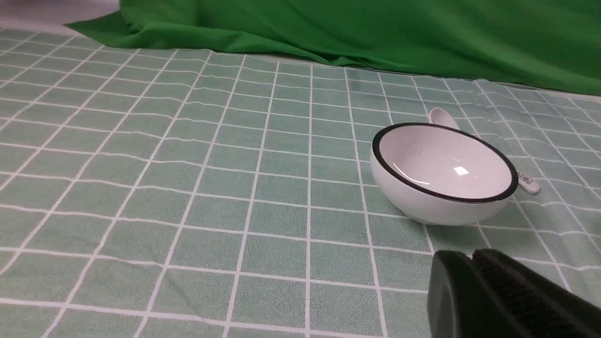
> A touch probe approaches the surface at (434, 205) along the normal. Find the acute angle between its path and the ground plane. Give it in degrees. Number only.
13
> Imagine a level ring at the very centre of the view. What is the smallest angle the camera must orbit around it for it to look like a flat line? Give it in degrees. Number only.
35
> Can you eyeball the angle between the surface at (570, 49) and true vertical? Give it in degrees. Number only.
3
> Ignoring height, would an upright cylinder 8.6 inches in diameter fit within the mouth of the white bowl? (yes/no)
no
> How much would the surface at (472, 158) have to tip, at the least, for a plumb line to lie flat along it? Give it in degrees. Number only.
41
